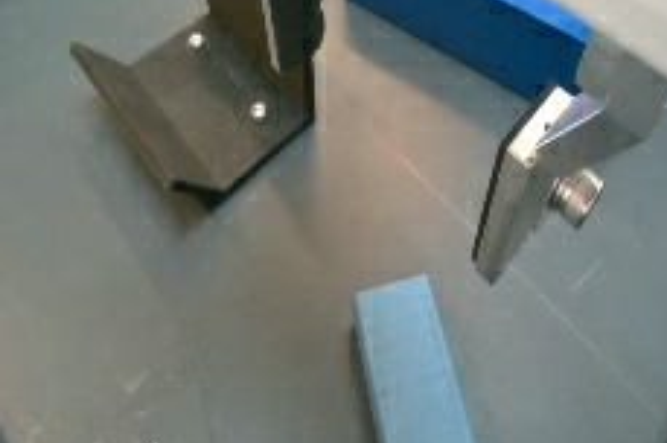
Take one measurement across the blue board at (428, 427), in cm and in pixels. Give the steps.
Physical span ≈ 4.1 cm
Opposite edges: (380, 440), (467, 418)
Apparent span = sqrt((467 - 380)^2 + (440 - 418)^2) = 90 px
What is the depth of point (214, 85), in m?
0.322
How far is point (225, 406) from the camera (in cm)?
23.2
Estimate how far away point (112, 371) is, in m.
0.238
